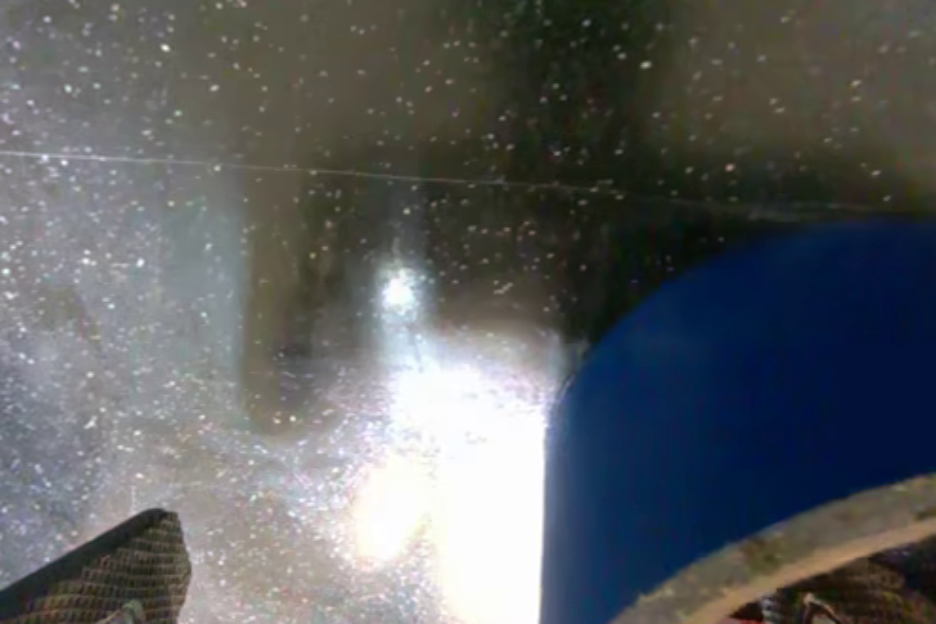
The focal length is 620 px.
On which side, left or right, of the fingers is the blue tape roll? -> right
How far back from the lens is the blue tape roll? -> 0.062 meters
